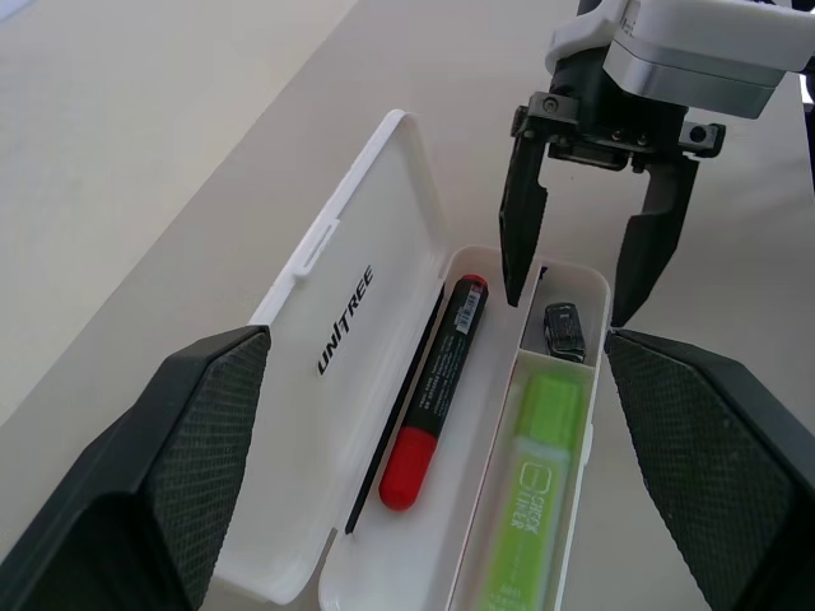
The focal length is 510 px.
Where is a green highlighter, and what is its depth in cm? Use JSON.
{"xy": [522, 544], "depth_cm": 19.5}
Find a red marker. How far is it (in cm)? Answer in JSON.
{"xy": [417, 438], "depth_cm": 21.7}
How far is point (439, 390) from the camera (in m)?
0.229
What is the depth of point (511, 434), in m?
0.222
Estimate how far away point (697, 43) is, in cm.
12.3
